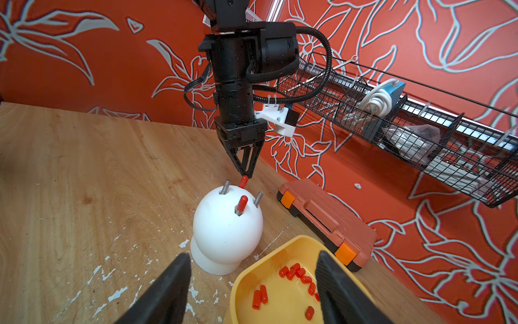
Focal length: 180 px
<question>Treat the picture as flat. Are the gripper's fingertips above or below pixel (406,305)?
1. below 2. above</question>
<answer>2</answer>
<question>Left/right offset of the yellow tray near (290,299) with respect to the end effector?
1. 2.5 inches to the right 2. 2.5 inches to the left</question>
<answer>1</answer>
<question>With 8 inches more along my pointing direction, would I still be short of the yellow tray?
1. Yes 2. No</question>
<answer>2</answer>
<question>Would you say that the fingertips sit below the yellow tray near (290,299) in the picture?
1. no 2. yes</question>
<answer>1</answer>
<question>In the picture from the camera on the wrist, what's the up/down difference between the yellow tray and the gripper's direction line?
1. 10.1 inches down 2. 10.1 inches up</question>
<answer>1</answer>
